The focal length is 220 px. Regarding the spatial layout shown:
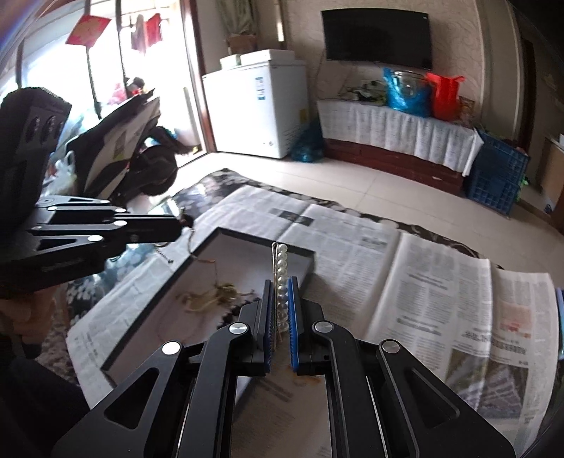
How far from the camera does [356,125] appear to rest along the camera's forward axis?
1367 mm

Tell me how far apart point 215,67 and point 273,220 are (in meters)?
2.030

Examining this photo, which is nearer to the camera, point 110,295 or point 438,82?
point 110,295

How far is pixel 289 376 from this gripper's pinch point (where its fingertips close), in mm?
140

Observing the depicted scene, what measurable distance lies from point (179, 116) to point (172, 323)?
251.7 centimetres

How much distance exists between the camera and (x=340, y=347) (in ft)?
0.220

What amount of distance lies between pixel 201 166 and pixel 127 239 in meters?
2.019

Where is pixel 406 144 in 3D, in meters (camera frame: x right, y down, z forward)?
(0.849, -0.605, 1.212)

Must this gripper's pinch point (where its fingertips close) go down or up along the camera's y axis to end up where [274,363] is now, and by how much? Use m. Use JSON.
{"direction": "down", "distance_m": 0.111}

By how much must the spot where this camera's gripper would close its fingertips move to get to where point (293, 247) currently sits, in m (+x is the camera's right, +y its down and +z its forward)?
(0.015, -0.017, 0.169)

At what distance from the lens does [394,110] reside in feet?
3.657

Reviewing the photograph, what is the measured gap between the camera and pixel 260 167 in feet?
5.521

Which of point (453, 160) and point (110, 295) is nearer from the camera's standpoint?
point (110, 295)

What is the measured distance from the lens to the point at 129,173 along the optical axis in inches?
42.70

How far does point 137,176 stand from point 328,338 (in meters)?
1.492

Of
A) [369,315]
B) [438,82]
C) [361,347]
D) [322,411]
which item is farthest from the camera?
[438,82]

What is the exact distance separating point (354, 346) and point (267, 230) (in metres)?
0.332

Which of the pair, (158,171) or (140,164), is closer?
(140,164)

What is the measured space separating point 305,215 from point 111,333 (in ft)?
1.343

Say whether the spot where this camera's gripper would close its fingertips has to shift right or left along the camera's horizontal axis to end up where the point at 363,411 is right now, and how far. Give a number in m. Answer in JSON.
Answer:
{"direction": "right", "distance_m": 0.020}

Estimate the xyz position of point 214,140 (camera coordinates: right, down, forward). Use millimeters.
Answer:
(-686, -945, 2004)

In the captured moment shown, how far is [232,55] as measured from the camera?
131.3 centimetres

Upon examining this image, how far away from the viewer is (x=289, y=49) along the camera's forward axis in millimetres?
1517

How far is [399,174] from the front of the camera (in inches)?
54.24

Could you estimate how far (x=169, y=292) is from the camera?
0.895 ft

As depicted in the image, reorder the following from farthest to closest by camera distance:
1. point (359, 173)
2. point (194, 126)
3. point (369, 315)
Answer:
1. point (194, 126)
2. point (359, 173)
3. point (369, 315)

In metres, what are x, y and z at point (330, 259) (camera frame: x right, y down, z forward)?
(0.074, 0.039, 0.325)
